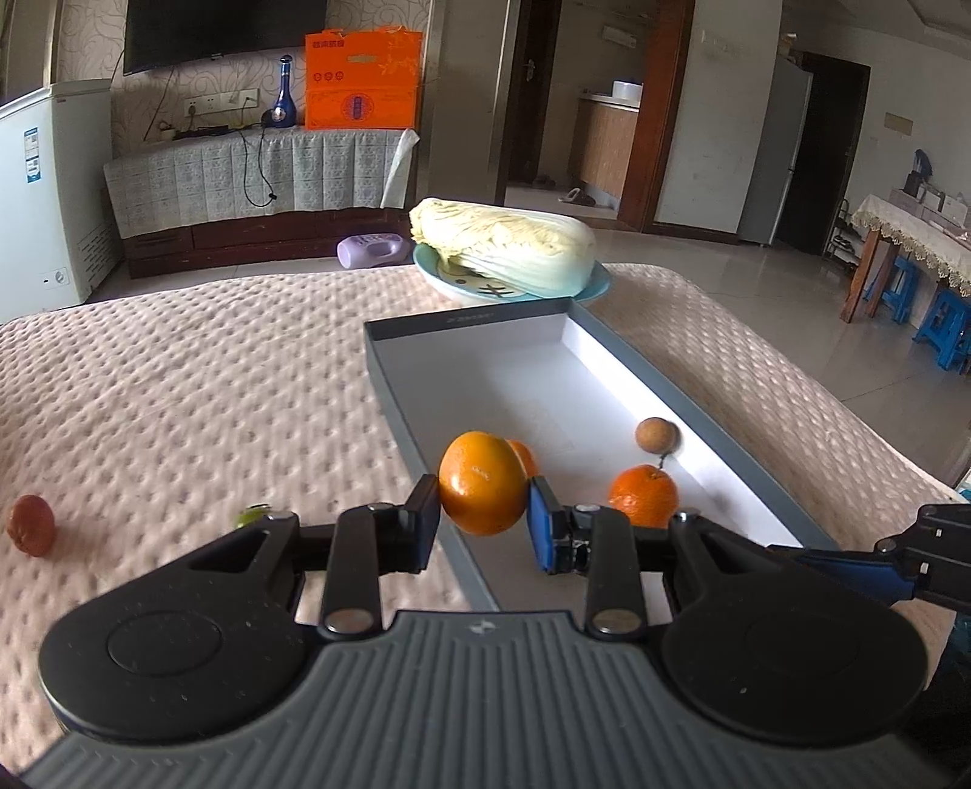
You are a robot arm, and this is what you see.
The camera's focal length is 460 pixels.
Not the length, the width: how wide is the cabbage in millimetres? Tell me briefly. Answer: About 74 millimeters across.
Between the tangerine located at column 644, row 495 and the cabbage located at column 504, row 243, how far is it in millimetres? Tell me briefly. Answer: roughly 279 millimeters
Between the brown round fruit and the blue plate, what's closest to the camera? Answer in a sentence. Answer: The brown round fruit is in front.
